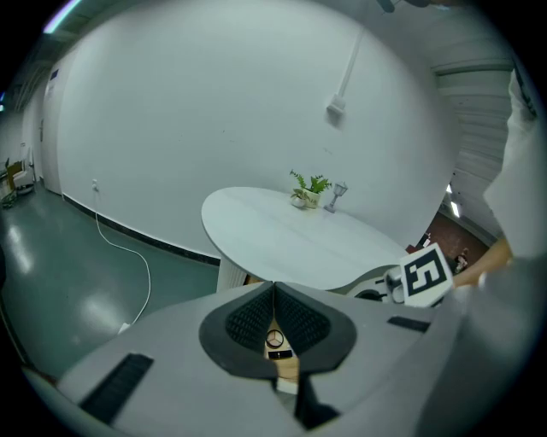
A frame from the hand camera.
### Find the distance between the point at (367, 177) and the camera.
75.9 centimeters

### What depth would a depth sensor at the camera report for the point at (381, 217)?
92.0 centimeters

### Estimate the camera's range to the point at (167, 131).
53.7 centimeters

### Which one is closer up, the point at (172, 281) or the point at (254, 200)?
the point at (254, 200)

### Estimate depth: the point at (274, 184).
74.2 centimeters

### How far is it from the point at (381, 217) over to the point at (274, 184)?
95.3 centimeters

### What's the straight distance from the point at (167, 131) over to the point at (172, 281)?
98.8 centimeters

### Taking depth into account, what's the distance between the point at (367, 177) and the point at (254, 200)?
80.8 centimeters

